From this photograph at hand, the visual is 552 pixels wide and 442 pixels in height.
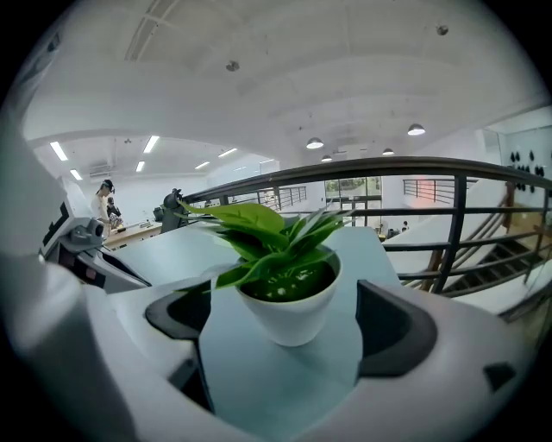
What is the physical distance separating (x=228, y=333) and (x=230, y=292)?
0.084 meters

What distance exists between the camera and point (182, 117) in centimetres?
162.8

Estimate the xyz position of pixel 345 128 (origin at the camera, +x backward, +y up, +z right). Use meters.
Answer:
(-4.317, 3.662, 2.631)

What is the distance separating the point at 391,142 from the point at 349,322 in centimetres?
754.1

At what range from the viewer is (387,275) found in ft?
0.596

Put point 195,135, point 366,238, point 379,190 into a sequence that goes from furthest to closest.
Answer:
point 379,190
point 195,135
point 366,238

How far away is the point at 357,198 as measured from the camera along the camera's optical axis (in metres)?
6.367

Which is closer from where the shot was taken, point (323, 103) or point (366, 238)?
point (366, 238)

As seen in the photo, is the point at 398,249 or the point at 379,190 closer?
the point at 398,249

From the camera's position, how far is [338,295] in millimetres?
171

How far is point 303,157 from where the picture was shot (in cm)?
661.2

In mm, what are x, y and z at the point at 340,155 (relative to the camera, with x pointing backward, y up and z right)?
(-5714, 3094, 2947)

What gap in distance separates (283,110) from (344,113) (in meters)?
2.108

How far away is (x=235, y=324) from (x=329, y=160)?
6783 mm

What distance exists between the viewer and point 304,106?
3283 millimetres

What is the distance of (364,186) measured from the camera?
20.082ft

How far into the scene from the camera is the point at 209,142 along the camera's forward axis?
7.494ft

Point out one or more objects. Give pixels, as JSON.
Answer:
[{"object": "small white pot", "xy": [292, 315]}]
